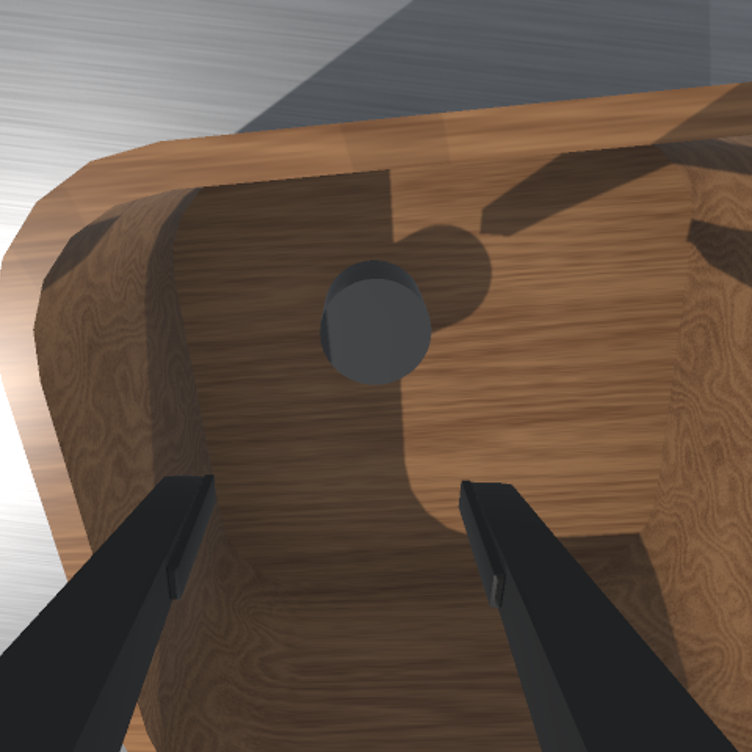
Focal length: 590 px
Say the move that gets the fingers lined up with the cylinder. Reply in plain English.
Correction is 0.9 cm to the right and 1.5 cm up.
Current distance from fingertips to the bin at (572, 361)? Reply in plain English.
I estimate 10.8 cm.
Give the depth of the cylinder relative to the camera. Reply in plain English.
Roughly 15.5 cm.
